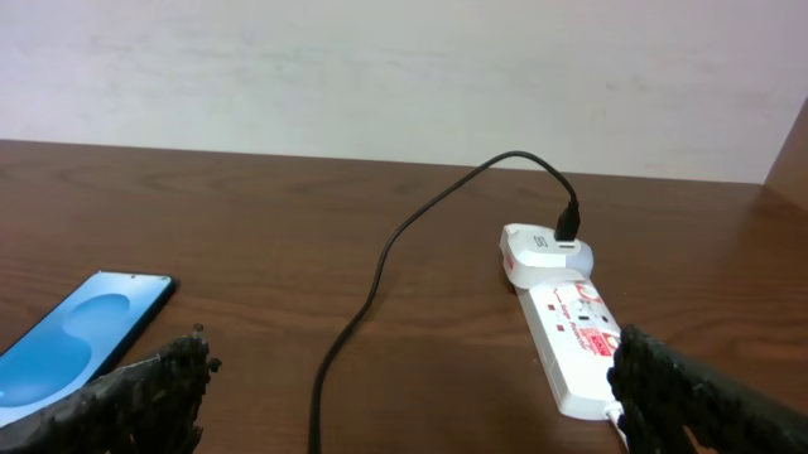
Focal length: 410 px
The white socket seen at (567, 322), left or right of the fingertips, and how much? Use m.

0.124 meters right

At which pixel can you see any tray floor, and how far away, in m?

I'd need a view that shows the tray floor, and this one doesn't.

